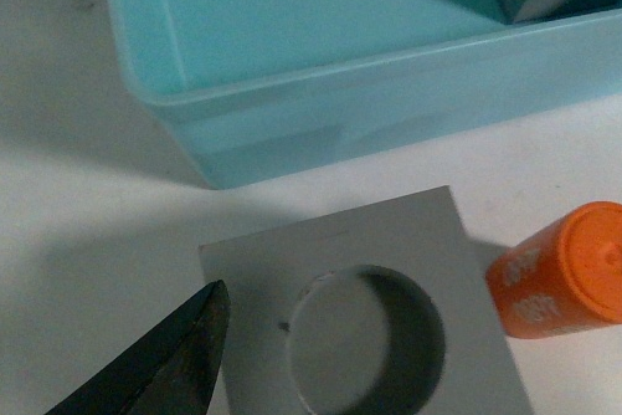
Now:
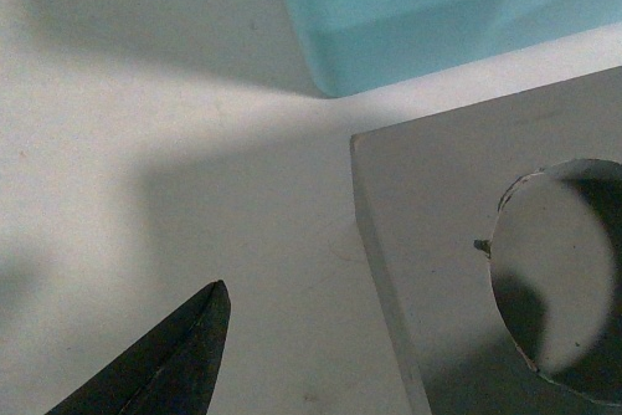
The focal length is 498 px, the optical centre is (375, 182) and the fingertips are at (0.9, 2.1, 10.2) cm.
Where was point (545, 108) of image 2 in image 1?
[338, 228]
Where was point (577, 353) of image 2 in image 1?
[353, 400]
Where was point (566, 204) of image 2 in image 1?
[358, 291]
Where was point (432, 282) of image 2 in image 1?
[245, 352]
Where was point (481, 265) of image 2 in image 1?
[281, 340]
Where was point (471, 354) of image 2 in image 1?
[268, 404]
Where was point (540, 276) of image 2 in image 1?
[333, 344]
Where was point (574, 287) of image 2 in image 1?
[358, 351]
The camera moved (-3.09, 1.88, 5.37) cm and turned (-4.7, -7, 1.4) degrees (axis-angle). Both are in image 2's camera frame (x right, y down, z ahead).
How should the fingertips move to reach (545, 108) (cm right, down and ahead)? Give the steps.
Same point in image 1: (338, 228)
Lens distortion: small
Corrected for the turn = (338, 228) rotated by (4.7, 7, -1.4) degrees = (400, 187)
Parallax in x = 400 − 545 = -145 px
Pixels from centre = 400 − 375 = 25 px
Depth = (focal length × move right − pixels from centre × move ahead) / parallax = (498 × (-3.09) − 25 × 5.37) / (-145) = (-1538.82 − 134.25) / (-145) = -1673.07 / (-145) = 11.5 cm
Right of the camera = (x − centre x) × depth / focal length = (545 − 375) × 11.5 / 498 = 3.9 cm
Down from the camera = (y − centre y) × depth / focal length = (108 − 182) × 11.5 / 498 = -1.7 cm
Offset = (right, down, depth) − fingertips = (3.9, -1.7, 11.5) − (0.9, 2.1, 10.2) = (3.0, -3.8, 1.3) cm
If I closed now, would that point be between the fingertips? no
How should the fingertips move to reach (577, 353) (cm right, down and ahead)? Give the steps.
Same point in image 1: (353, 400)
Lens distortion: small
Corrected for the turn = (353, 400) rotated by (4.7, 7, -1.4) degrees = (418, 353)
Parallax in x = 418 − 577 = -159 px
Pixels from centre = 418 − 375 = 43 px
Depth = (focal length × move right − pixels from centre × move ahead) / parallax = (498 × (-3.09) − 43 × 5.37) / (-159) = (-1538.82 − 230.91) / (-159) = -1769.73 / (-159) = 11.1 cm
Right of the camera = (x − centre x) × depth / focal length = (577 − 375) × 11.1 / 498 = 4.5 cm
Down from the camera = (y − centre y) × depth / focal length = (353 − 182) × 11.1 / 498 = 3.8 cm
Offset = (right, down, depth) − fingertips = (4.5, 3.8, 11.1) − (0.9, 2.1, 10.2) = (3.6, 1.7, 0.9) cm
If I closed now, would that point be between the fingertips? no
